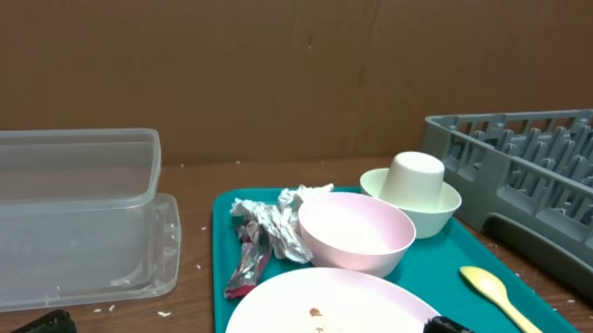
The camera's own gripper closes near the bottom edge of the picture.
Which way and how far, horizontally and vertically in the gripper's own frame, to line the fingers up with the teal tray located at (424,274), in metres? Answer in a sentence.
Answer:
The alignment correction needed for the teal tray located at (424,274) in the end effector's frame is 0.184 metres right and 0.165 metres down.
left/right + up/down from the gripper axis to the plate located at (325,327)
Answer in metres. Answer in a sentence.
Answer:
To line the gripper up with the plate located at (325,327) in its own frame, it should move 0.063 metres right and 0.158 metres down.
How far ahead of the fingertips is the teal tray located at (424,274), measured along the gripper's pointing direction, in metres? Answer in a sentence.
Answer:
Along the tool axis, the teal tray sits beyond the tool tip by 0.240 metres.
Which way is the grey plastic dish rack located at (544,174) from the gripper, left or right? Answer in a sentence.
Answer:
The lateral correction needed for the grey plastic dish rack is to the right.
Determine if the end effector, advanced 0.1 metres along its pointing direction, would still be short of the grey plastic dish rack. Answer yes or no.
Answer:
yes
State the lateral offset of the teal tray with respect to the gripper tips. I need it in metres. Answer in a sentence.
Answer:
Centering the tool tip on the teal tray calls for a sideways translation of 0.184 metres right.
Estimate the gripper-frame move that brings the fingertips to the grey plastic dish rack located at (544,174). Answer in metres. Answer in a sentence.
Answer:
The fingertips will meet the grey plastic dish rack located at (544,174) after a gripper-frame move of 0.316 metres right, 0.072 metres down and 0.291 metres forward.
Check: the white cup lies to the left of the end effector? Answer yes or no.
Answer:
no
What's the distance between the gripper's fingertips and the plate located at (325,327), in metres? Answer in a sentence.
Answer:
The separation between the fingertips and the plate measures 0.232 metres.
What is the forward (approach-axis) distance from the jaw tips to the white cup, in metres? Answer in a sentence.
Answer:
In the gripper's forward direction, the gap from the tips to the white cup measures 0.316 metres.
